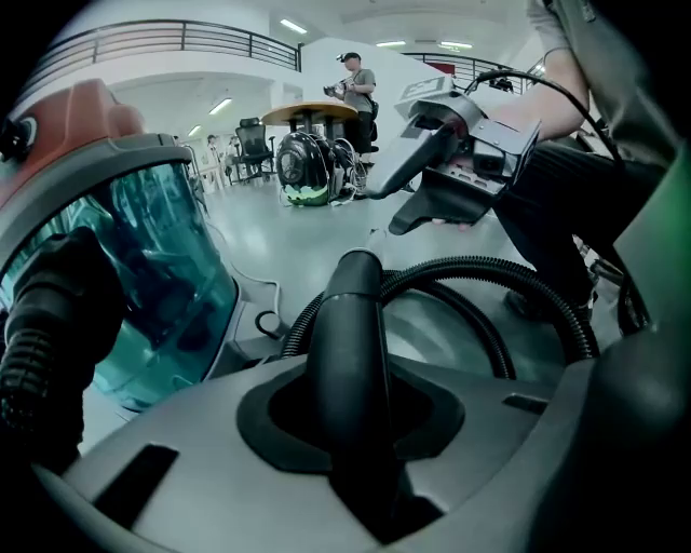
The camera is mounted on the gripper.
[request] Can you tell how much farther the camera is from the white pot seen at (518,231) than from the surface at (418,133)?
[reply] No white pot visible.
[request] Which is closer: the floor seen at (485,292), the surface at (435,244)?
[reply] The floor seen at (485,292).
